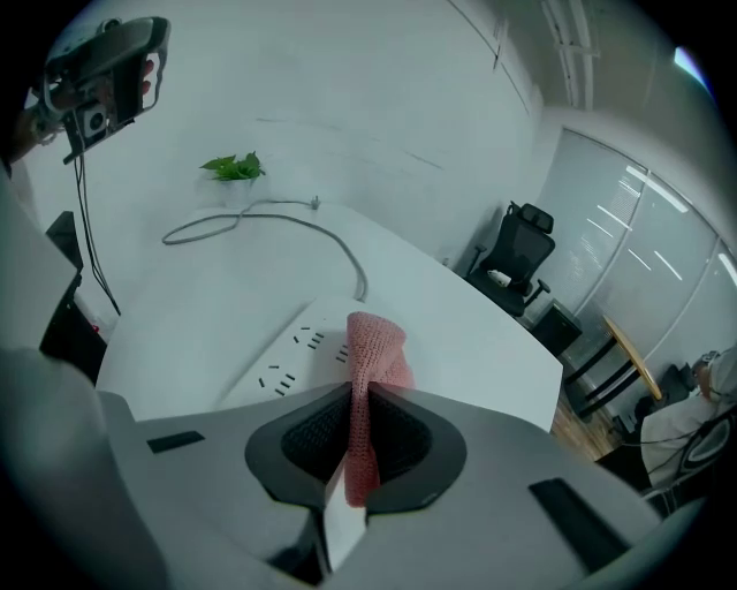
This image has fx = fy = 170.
What depth would a depth sensor at the camera report for the pink cloth at (x=371, y=367) in centimeters? Answer in JSON. Answer: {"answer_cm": 10.2}
How far apart, point to point, are the pink cloth at (x=371, y=367) and the surface at (x=293, y=244) in centimeters? Answer in JSON. Answer: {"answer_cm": 31.5}
Which one's further back, the surface at (x=463, y=193) or the surface at (x=357, y=385)? Answer in JSON. Answer: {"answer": "surface at (x=463, y=193)"}
What's the as-the-crow-flies distance from the surface at (x=357, y=385) to the surface at (x=480, y=201) in centimeters? Answer in JSON. Answer: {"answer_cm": 187.7}
